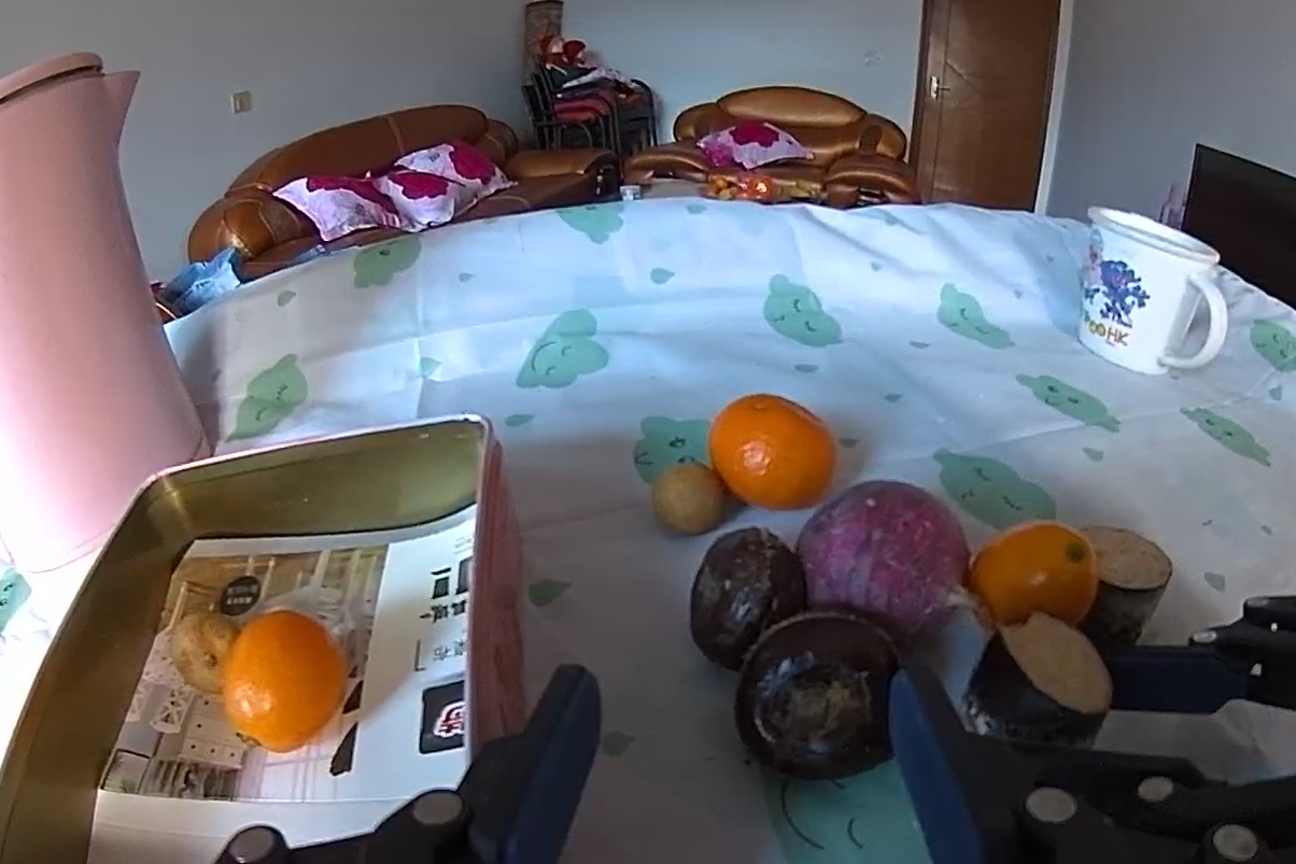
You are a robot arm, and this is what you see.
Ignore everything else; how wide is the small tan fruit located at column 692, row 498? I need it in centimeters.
approx. 2.6 cm
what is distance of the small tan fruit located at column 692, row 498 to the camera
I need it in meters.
approx. 0.222 m
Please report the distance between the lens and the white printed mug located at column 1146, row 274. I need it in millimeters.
approx. 342 mm
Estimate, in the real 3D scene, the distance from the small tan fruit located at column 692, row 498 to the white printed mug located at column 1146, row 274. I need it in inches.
approx. 13.1 in
